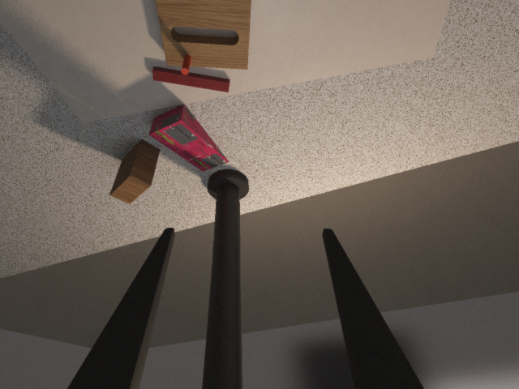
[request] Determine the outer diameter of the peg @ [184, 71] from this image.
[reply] 10 mm
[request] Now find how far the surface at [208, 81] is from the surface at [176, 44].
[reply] 70 mm
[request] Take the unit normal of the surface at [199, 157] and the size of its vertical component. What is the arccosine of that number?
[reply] 16 degrees
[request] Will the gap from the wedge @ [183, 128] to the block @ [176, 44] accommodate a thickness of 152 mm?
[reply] no
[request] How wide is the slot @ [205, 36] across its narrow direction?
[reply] 19 mm
